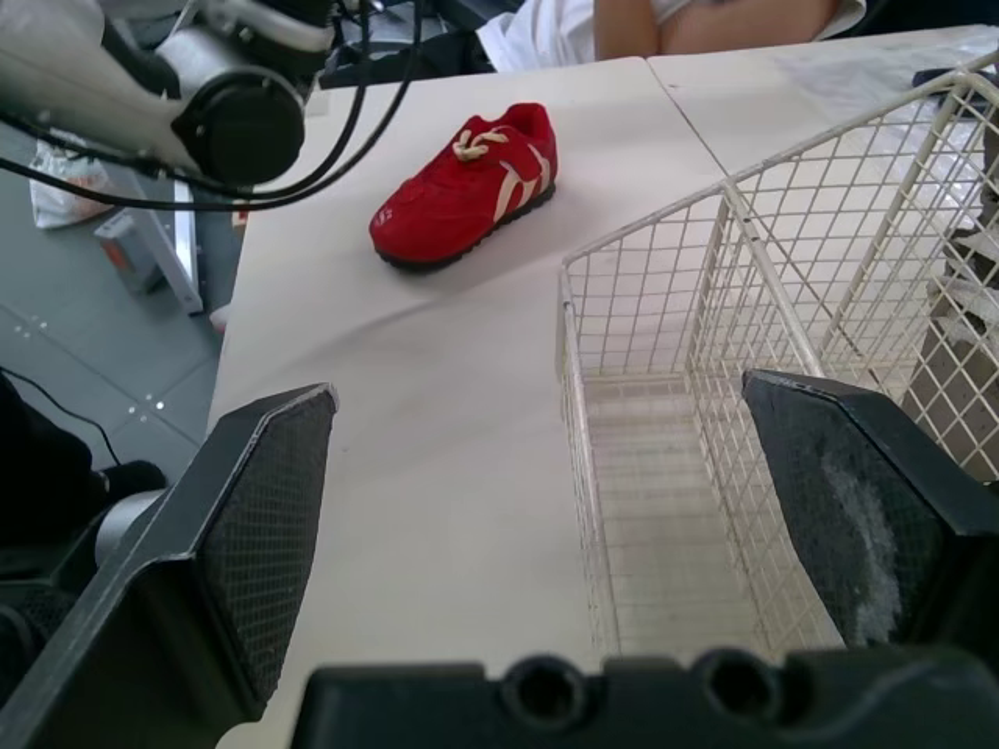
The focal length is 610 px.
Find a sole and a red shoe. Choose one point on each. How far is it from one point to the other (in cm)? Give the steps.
Sole: pixel (411, 266), depth ≈ 41.9 cm
Red shoe: pixel (494, 172), depth ≈ 41.8 cm
Difference across the image ≈ 8.6 cm
Depth difference = 41.9 - 41.8 = 0.1 cm
Total distance = √(difference across the image² + depth difference²) = √(8.6² + 0.1²) = 8.6 cm
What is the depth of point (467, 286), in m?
0.42
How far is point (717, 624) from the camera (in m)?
0.27
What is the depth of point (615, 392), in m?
0.35
